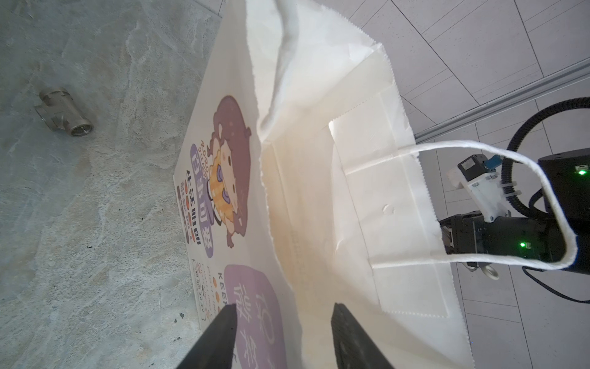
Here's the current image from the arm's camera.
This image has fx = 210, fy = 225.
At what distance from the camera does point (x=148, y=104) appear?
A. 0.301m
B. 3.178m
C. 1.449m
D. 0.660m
A
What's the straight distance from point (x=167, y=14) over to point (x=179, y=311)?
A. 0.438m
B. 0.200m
A
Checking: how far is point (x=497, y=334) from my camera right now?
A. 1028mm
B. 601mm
B
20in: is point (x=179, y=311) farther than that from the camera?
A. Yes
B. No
B
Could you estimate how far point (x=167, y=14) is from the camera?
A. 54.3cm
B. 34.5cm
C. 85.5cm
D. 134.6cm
B
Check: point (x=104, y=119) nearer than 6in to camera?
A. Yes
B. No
B
